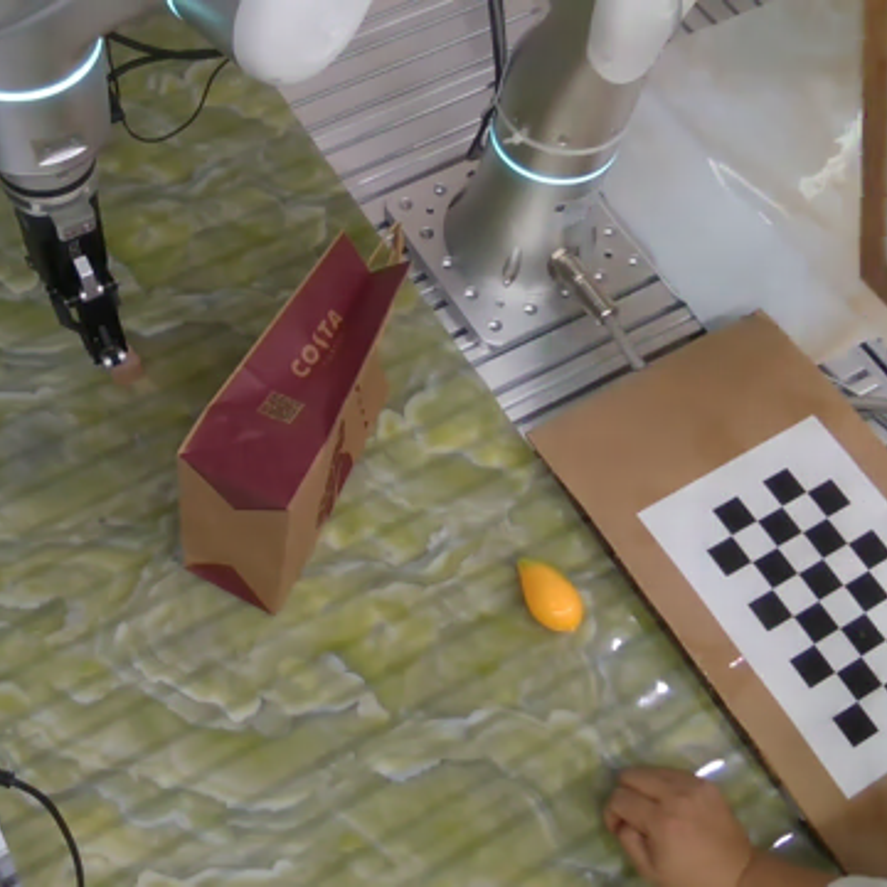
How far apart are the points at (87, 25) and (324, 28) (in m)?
0.142
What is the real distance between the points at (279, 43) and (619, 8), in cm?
38.7
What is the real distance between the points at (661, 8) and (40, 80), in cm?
52.1
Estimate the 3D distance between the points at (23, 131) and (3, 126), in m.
0.012
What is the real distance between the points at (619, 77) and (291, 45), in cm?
45.0
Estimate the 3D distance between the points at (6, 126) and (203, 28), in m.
0.142
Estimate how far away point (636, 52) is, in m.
0.944
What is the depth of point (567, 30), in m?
0.941
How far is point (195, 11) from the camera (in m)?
0.643
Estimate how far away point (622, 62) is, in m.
0.948
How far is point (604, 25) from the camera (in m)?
0.900
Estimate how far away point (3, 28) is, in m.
0.631
